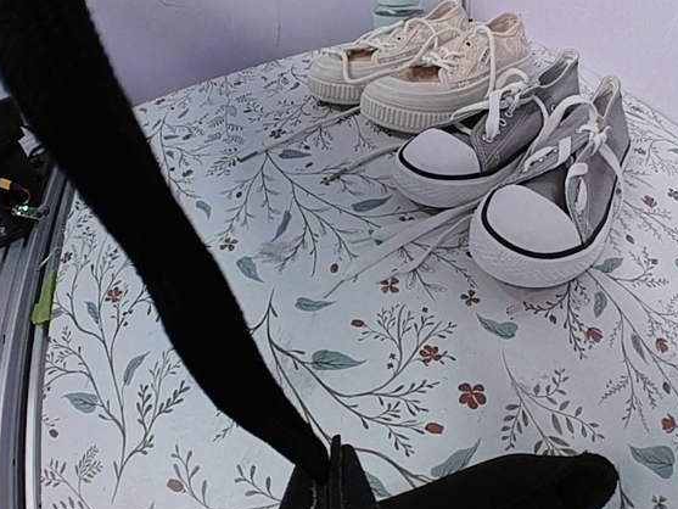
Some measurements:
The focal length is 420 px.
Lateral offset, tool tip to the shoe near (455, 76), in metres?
0.133 to the right
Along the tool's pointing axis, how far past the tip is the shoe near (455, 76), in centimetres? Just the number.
35.2
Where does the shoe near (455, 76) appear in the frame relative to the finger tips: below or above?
above
